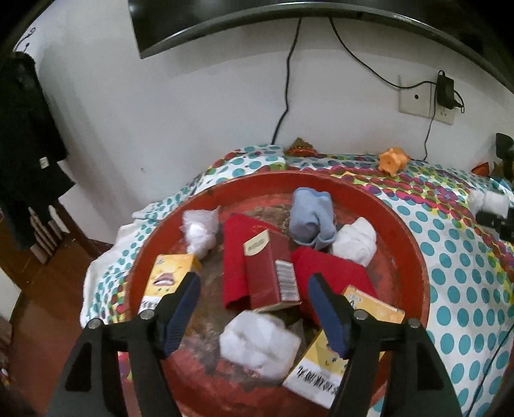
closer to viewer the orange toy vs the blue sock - The blue sock
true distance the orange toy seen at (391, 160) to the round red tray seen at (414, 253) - 223 millimeters
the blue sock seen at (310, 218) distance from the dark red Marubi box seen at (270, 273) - 79 millimeters
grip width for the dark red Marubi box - 37 millimeters
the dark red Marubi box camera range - 142 millimeters
